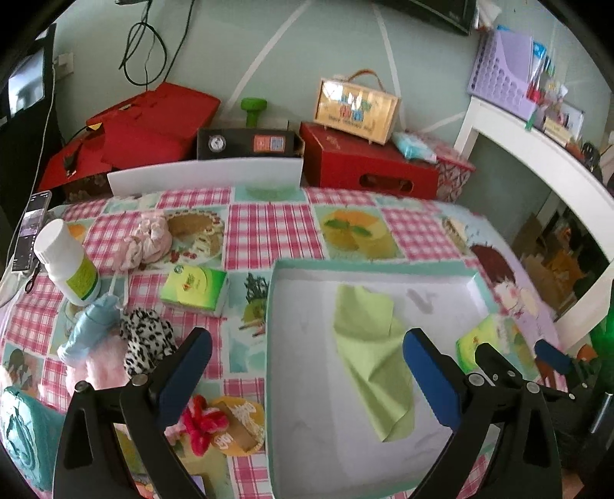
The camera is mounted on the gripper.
The estimated depth of the light green cloth seen at [374, 357] from the camera is 18.0 cm.
Seen from the camera, the checked tablecloth seen at [268, 223] lies at a depth of 32.1 cm.
Comparing the spot at [504, 276] and the red-pink bow seen at [201, 420], the more distant object is the spot at [504, 276].
The estimated depth of the spot at [196, 93] from the camera is 44.9 cm.
The estimated depth of the pink scrunched cloth seen at [149, 240] from the camera is 23.6 cm.
The camera's distance to the wooden case seen at [357, 108] is greater than its distance to the black-and-white spotted cloth seen at [147, 340] by 33.0 cm.
As for the spot at [216, 261] and the spot at [390, 377], the farther away is the spot at [216, 261].
The green box seen at [195, 288] sits 21.1 cm from the camera.
